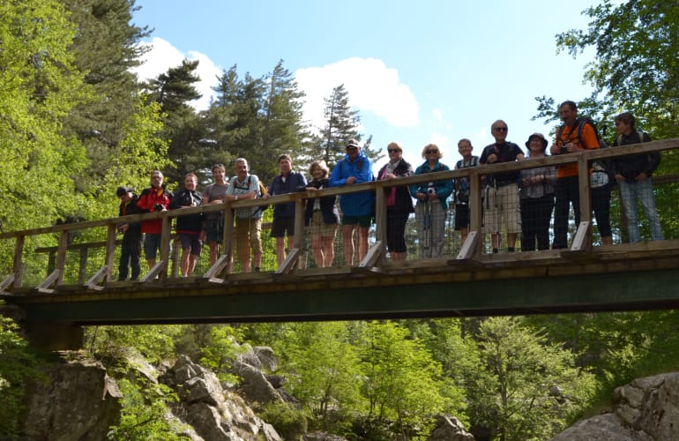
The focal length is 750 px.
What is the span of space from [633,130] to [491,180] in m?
1.70

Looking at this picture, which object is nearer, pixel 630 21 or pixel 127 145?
pixel 630 21

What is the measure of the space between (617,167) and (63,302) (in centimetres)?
1049

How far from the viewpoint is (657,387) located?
36.2 feet

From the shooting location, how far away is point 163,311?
12.8m

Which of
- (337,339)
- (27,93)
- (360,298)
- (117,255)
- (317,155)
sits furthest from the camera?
(317,155)

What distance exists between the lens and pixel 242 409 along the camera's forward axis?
1916 centimetres

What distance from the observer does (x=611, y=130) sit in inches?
699

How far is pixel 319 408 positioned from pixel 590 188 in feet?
64.7

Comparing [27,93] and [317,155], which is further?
[317,155]

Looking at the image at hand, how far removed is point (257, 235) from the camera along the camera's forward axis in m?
11.5

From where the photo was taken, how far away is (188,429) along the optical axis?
15852 millimetres

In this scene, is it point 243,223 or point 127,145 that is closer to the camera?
point 243,223

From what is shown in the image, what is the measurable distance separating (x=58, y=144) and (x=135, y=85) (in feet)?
59.6

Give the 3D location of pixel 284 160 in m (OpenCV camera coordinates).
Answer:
(-0.81, -0.87, 11.03)

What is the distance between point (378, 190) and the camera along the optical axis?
988 centimetres

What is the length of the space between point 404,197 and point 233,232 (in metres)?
2.96

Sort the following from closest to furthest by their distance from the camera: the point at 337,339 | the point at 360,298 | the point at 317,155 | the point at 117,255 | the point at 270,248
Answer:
the point at 360,298 < the point at 270,248 < the point at 117,255 < the point at 337,339 < the point at 317,155

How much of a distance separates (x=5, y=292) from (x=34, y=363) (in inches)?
72.7

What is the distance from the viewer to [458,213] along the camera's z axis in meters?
9.55

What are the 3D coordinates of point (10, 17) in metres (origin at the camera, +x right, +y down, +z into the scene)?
(-9.14, -5.64, 20.94)

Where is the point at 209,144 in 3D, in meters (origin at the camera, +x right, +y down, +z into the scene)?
(-7.76, -4.55, 45.03)

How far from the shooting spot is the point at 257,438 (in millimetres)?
17922
